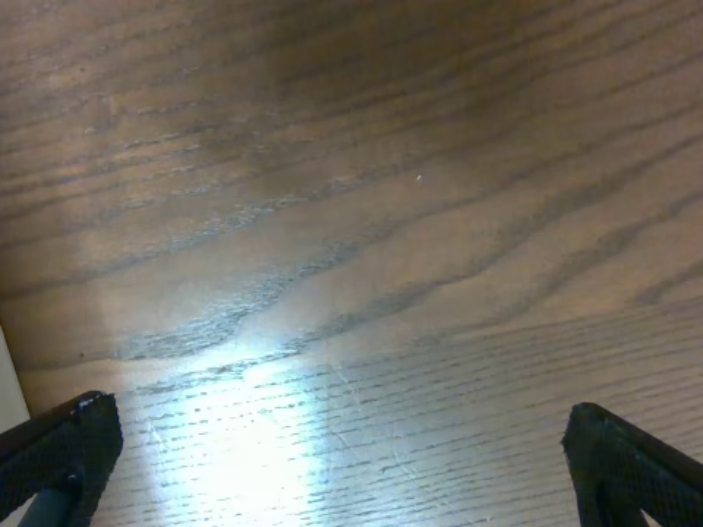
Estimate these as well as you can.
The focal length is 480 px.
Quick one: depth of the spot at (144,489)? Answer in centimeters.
18.7 centimeters
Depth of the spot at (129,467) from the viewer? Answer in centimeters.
18.5 centimeters
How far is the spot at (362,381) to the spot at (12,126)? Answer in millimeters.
153 millimeters
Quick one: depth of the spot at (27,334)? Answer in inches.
6.8 inches
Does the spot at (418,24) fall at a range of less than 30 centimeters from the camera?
yes
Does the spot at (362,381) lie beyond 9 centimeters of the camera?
yes
